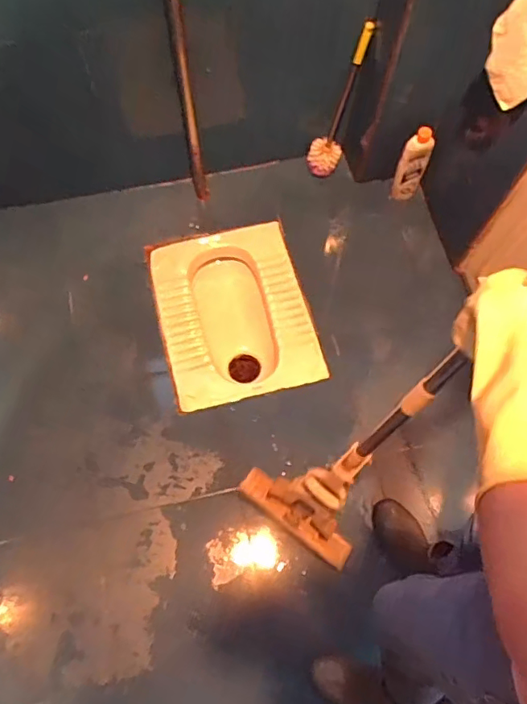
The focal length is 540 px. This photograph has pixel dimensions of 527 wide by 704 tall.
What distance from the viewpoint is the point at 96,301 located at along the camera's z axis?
1.553 metres

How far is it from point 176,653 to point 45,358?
0.779 m

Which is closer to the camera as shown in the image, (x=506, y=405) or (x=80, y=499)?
(x=506, y=405)

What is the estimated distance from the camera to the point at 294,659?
1.141m

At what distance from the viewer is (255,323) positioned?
1.689 metres

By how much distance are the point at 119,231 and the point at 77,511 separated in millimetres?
825

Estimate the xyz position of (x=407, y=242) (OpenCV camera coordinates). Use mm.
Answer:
(445, -337, 1666)

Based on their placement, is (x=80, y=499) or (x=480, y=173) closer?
(x=80, y=499)

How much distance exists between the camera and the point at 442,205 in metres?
1.564

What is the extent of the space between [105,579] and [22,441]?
0.387m

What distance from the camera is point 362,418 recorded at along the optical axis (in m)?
1.341

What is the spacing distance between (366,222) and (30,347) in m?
1.048

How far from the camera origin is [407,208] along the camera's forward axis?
1617mm

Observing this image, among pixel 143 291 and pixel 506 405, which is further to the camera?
pixel 143 291

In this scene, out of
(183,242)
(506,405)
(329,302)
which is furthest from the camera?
(329,302)

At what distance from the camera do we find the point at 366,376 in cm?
138.9

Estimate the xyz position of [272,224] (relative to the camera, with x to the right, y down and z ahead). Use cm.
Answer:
(2.5, -36.5, 153.4)

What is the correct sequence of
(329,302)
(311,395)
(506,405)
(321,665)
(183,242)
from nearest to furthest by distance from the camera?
(506,405) → (321,665) → (311,395) → (183,242) → (329,302)

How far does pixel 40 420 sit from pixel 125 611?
497 millimetres

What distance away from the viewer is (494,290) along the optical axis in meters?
0.480

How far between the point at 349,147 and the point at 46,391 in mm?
1162

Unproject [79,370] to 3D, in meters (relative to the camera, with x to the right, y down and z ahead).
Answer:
(-0.480, 0.049, 1.385)

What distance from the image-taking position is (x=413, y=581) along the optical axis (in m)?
0.722
